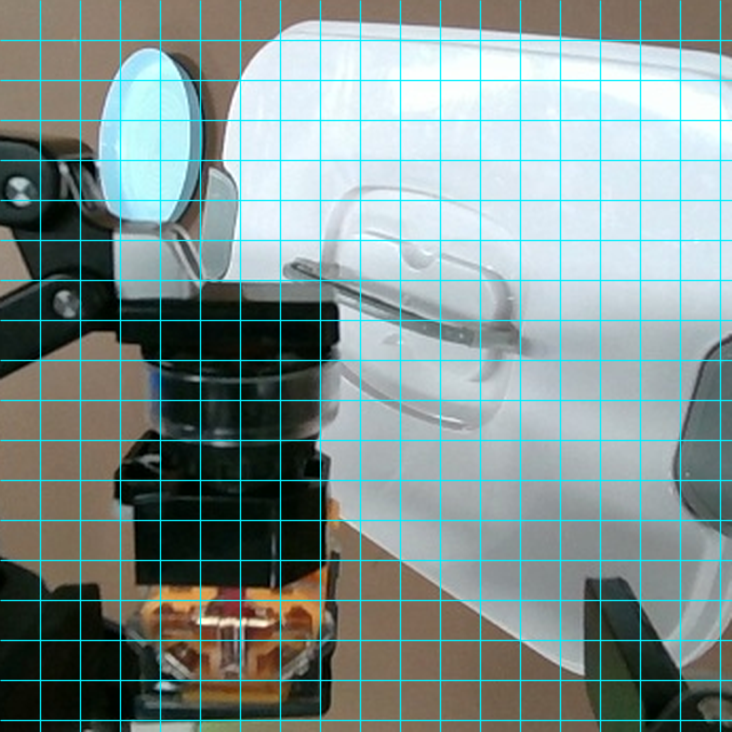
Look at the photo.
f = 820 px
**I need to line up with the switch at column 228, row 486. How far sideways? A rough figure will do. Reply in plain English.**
From here, 2 cm left.

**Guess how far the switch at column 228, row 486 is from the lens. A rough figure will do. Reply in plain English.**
It's 14 cm away.

